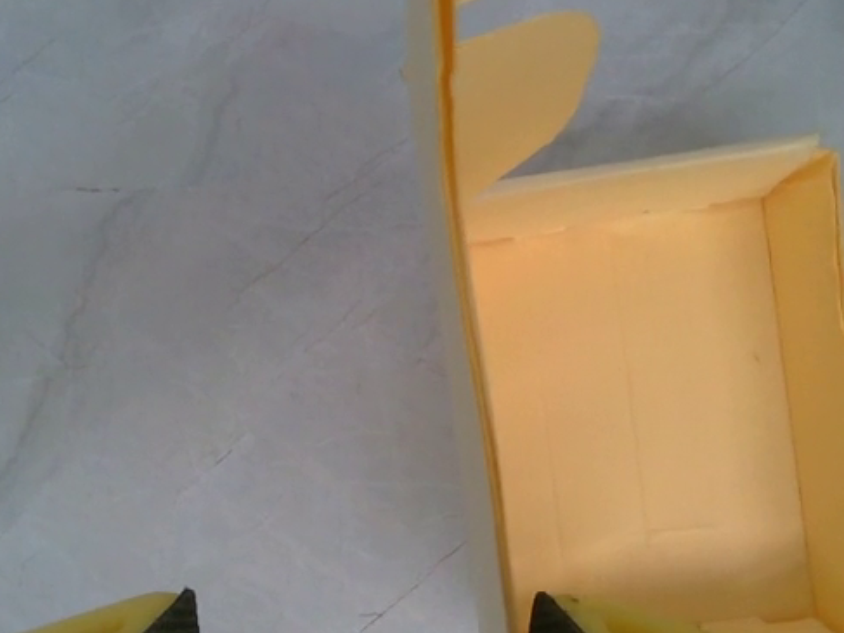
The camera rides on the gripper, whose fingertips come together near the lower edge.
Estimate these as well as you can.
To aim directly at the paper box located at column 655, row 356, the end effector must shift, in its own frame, down.
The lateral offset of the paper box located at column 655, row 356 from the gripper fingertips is 4 in to the right.
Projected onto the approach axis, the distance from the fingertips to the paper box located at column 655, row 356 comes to 6 in.
